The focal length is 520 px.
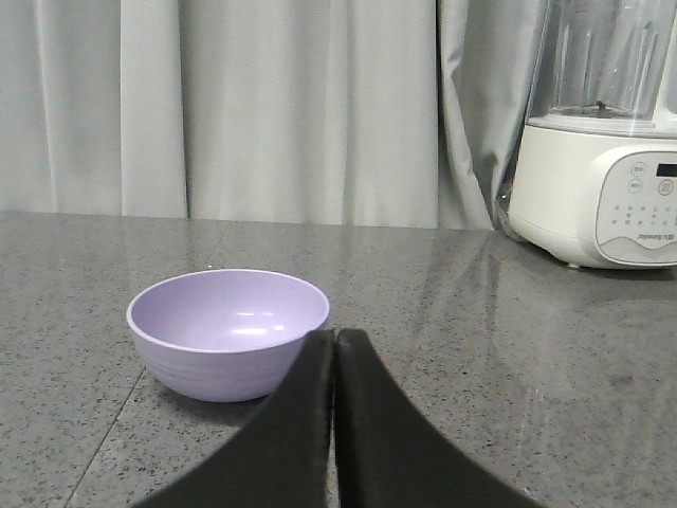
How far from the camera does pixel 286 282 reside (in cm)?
41.0

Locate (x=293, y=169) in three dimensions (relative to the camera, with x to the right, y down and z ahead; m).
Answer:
(-0.065, -0.100, 0.786)

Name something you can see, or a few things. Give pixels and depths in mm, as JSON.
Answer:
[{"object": "white blender", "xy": [603, 159], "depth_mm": 591}]

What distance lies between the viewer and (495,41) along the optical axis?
780 millimetres

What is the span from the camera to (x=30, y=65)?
73.6cm

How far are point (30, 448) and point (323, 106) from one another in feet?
1.91

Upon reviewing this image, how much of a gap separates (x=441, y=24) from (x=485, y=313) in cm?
43.5

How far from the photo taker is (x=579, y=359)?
436 millimetres

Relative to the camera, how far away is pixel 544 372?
41.4 cm

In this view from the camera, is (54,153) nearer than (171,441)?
No

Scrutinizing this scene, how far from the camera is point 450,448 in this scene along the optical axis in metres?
0.07

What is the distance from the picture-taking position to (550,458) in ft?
1.04

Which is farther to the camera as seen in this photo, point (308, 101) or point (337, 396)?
point (308, 101)

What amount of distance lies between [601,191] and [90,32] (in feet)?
2.23

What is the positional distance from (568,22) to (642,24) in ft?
0.30

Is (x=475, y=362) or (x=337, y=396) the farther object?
(x=475, y=362)

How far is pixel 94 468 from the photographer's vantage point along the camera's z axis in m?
0.29

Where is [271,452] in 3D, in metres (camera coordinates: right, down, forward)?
(-0.009, 0.029, 0.071)
